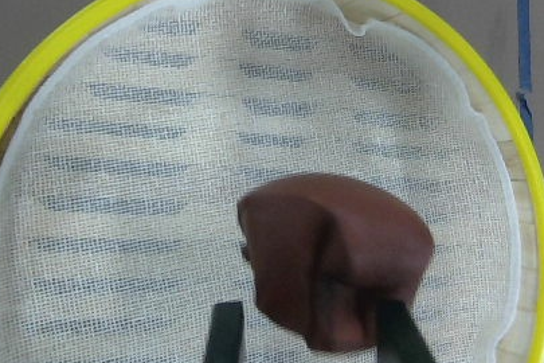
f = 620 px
Q: Is the reddish-brown bun at x=336, y=245 within a radius of 2.1 centimeters around the gripper fingertips? Answer yes or no.
A: No.
